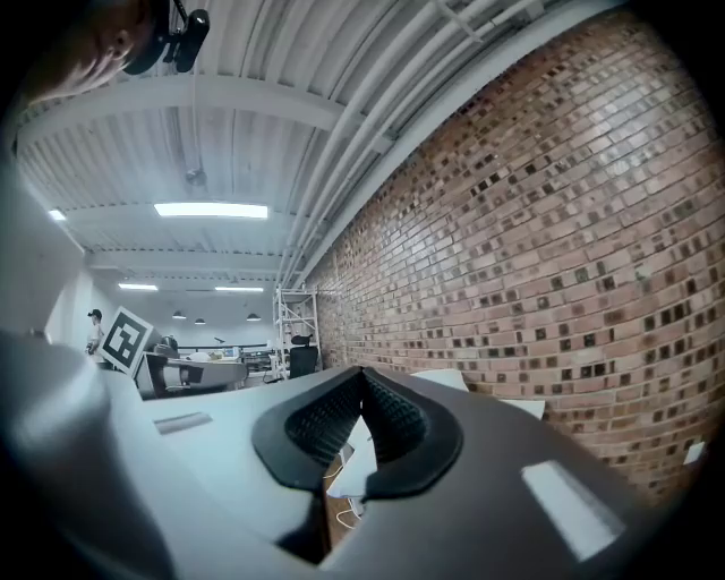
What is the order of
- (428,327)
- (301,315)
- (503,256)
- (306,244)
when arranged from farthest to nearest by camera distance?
(301,315) > (306,244) > (428,327) > (503,256)

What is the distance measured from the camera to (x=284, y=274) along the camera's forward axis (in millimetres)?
3787

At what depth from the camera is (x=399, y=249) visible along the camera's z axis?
1.203 metres

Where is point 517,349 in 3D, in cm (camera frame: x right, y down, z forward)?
(65.6, 27.4, 55.6)

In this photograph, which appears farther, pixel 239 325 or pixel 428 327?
pixel 239 325

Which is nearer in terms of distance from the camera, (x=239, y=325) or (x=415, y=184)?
(x=415, y=184)

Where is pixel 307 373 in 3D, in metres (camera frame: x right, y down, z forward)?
(-0.705, 1.123, 1.980)

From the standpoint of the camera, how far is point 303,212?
1.836m

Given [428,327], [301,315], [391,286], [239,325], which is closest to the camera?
[428,327]

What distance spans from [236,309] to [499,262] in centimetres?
519.8

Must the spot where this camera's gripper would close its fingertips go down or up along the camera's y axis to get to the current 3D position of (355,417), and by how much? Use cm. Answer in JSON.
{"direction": "down", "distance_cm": 3.0}

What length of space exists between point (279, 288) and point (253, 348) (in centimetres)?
267.3

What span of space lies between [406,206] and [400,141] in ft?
2.098

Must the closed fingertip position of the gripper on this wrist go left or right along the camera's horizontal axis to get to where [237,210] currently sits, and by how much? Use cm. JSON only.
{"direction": "left", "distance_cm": 117.4}

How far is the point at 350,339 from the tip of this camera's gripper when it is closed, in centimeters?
176.0

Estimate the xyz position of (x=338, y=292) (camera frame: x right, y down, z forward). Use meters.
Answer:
(-0.304, 0.094, 2.073)

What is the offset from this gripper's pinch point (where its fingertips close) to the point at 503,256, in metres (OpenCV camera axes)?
(0.629, -0.180, 0.520)

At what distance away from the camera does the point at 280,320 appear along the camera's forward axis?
2357 mm

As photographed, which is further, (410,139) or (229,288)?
(229,288)

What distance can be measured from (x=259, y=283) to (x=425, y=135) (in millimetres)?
4743

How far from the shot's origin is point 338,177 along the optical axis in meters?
1.403

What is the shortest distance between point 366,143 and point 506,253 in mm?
1321

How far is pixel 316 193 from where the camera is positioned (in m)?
2.036

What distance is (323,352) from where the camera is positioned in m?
2.506

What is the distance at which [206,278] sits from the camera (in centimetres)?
351.6

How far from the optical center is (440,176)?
2.925ft

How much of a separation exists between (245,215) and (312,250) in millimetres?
1754
